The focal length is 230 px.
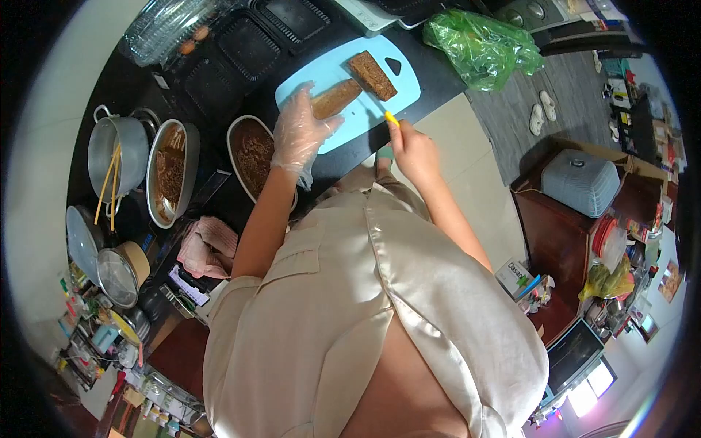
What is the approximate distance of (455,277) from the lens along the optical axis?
199mm

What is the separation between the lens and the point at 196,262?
18.06 inches

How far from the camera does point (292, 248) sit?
0.231 m

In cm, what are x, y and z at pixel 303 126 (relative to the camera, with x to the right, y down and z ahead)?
(-7.5, -15.8, 33.6)

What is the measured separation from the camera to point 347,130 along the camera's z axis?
1.440ft

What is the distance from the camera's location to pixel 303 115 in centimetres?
33.4

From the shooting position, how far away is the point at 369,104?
41.5cm

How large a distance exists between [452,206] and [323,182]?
0.271 m

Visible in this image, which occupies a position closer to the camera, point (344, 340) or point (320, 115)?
point (344, 340)

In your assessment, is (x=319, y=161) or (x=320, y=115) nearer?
(x=320, y=115)

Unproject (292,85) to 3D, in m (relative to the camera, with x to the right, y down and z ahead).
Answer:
(-0.118, -0.288, 0.391)

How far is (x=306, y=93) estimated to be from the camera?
337mm

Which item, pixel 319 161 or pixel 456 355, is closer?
pixel 456 355

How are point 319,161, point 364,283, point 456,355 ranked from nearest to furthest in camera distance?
point 456,355
point 364,283
point 319,161

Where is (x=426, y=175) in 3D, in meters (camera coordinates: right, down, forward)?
(0.126, -0.080, 0.347)

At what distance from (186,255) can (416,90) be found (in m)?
0.663

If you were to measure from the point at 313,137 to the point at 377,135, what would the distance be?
6.56 inches

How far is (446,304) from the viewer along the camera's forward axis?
0.187m

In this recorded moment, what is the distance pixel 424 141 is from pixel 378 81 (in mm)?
151

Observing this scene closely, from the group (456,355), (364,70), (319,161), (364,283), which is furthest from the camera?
(319,161)

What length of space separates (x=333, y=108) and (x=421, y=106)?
0.636ft

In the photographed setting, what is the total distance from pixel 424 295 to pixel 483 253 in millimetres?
237

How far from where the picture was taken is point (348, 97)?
1.247ft
